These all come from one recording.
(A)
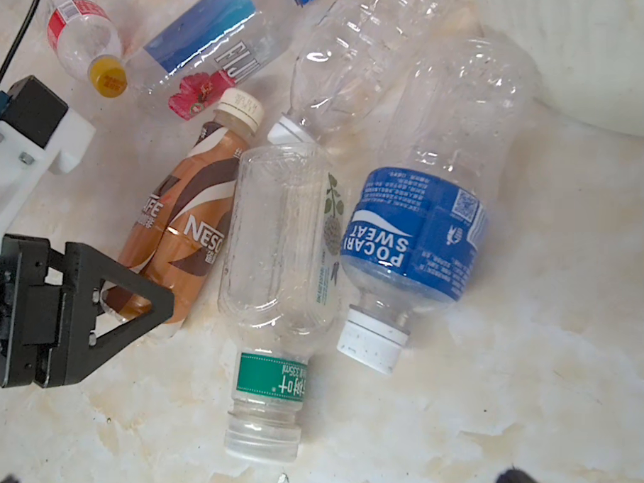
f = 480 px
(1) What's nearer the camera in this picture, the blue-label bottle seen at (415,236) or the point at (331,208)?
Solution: the blue-label bottle seen at (415,236)
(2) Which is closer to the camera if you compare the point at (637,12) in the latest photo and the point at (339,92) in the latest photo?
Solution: the point at (637,12) in the latest photo
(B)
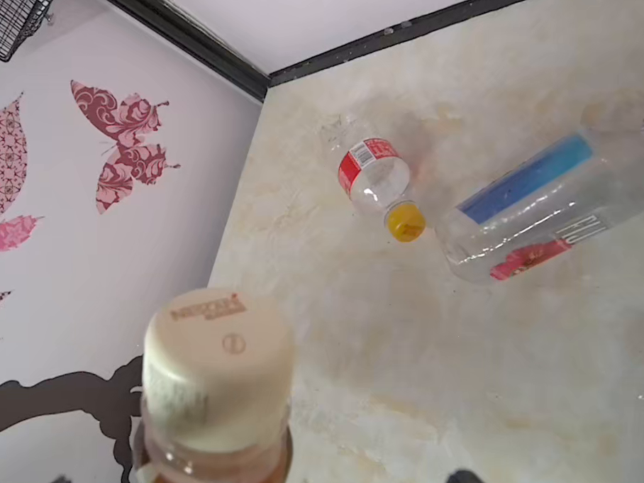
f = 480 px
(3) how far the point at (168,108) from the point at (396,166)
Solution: 421 mm
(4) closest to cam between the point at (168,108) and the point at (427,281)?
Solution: the point at (427,281)
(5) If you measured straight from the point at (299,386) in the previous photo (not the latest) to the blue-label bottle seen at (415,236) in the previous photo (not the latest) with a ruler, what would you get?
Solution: 99 mm
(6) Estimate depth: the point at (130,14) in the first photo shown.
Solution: 472 mm
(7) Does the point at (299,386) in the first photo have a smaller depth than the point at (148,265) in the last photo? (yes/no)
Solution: yes
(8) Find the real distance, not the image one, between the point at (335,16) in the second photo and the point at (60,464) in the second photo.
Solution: 681 mm
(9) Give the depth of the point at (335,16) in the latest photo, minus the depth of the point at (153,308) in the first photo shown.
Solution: 334 mm
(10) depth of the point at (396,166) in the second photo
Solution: 454 mm
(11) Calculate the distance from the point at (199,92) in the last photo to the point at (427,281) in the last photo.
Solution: 494 mm
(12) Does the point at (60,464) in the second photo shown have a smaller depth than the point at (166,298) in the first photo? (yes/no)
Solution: no
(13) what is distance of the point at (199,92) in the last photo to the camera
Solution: 745 mm
